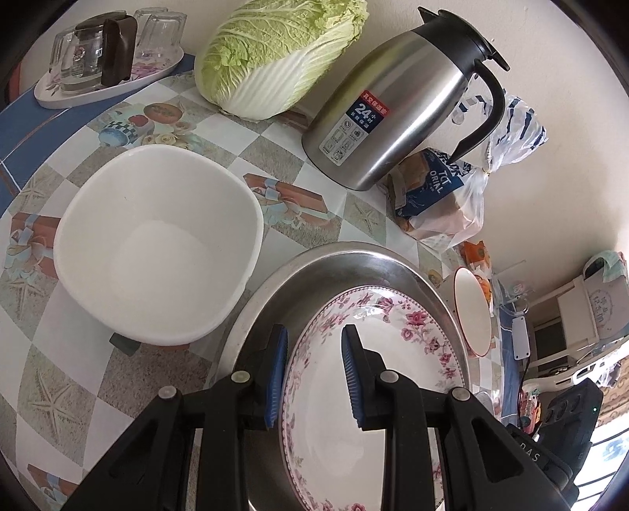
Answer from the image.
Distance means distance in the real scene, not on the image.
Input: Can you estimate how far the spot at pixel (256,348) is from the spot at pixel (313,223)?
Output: 0.152m
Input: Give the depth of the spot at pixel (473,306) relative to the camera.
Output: 0.267m
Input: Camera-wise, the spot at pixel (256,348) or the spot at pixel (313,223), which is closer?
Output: the spot at pixel (256,348)
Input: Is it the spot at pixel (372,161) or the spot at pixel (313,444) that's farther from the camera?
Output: the spot at pixel (372,161)
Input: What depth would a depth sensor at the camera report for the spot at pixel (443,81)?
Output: 0.166m
